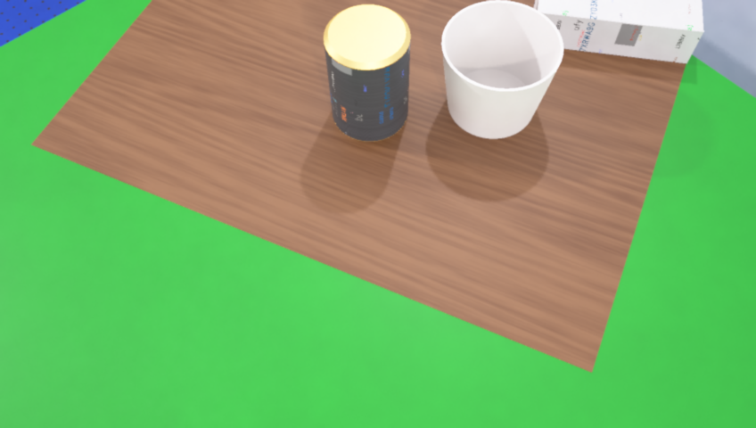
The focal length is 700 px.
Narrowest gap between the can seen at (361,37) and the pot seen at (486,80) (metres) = 0.03
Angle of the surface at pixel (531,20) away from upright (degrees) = 7
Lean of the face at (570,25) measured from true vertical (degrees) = 0
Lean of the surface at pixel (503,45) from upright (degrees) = 8
